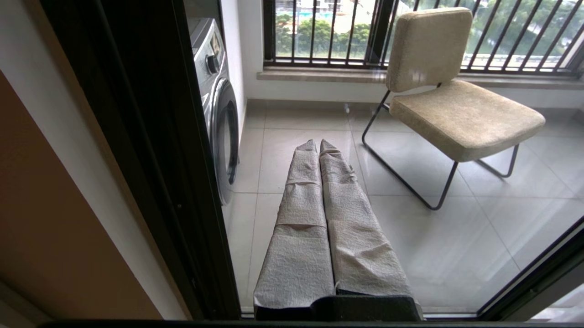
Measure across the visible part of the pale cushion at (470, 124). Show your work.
Real size ≈ 57.8 cm
Edge pixels: (401, 96), (516, 144)
Size in the image = √((516 − 401)² + (144 − 96)²) = 125 px
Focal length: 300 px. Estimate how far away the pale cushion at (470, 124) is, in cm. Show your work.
Distance = focal length × real size ÷ size in the image = 300 × 57.8 ÷ 125 = 138.7 cm
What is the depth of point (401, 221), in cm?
145.2
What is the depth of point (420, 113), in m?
1.44
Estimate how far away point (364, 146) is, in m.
1.83
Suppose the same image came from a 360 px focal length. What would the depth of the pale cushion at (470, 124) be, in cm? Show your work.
Distance = focal length × real size ÷ size in the image = 360 × 57.8 ÷ 125 = 166.5 cm
